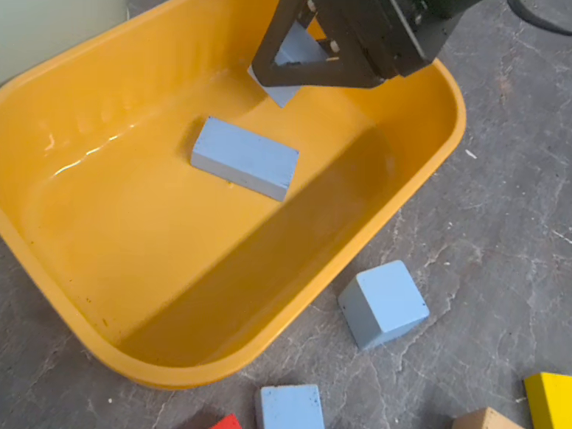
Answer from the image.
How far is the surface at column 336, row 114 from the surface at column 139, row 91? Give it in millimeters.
approximately 136 mm
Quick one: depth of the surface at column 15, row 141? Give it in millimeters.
approximately 227 mm
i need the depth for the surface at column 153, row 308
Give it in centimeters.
approximately 25 cm
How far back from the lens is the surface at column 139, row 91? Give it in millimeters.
approximately 285 mm
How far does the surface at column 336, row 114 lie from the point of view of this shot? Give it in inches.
approximately 14 in
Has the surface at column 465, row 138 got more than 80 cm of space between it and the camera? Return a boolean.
false
